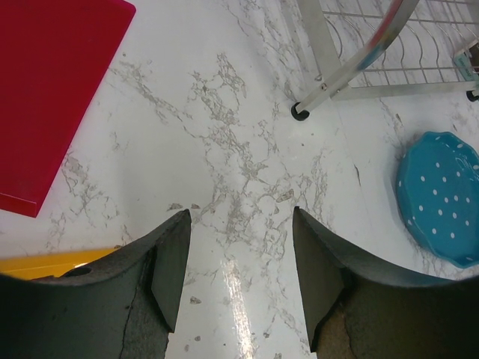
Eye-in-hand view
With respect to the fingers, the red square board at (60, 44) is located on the left.
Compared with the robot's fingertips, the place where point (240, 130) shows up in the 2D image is higher.
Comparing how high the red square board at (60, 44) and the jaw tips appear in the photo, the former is higher.
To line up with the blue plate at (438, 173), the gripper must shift right.
